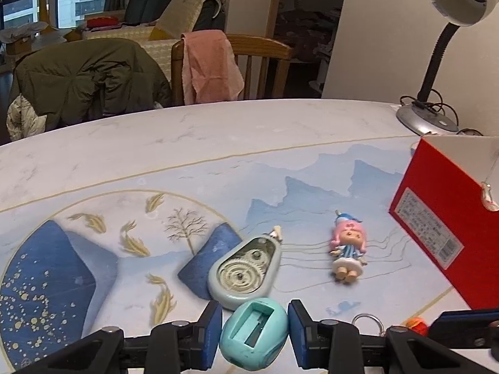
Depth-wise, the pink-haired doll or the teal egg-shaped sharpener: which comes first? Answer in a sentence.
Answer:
In the comparison between the pink-haired doll and the teal egg-shaped sharpener, the closer to the camera is the teal egg-shaped sharpener.
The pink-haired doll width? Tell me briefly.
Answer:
The pink-haired doll measures 0.033 metres across.
